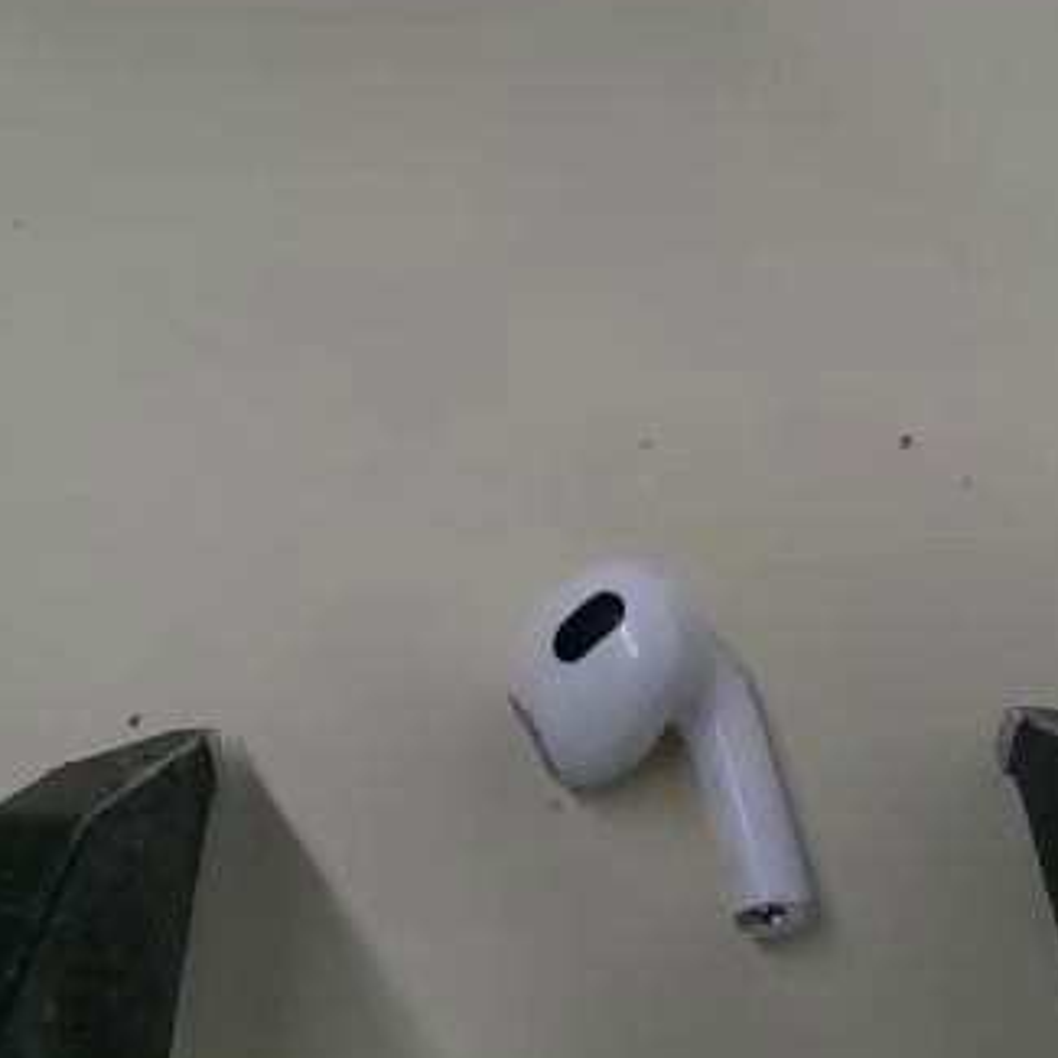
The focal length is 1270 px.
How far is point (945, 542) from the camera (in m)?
0.112
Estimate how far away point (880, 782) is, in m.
0.105
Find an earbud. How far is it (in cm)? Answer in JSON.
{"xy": [620, 665], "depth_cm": 10.1}
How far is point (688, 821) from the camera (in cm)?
10.5
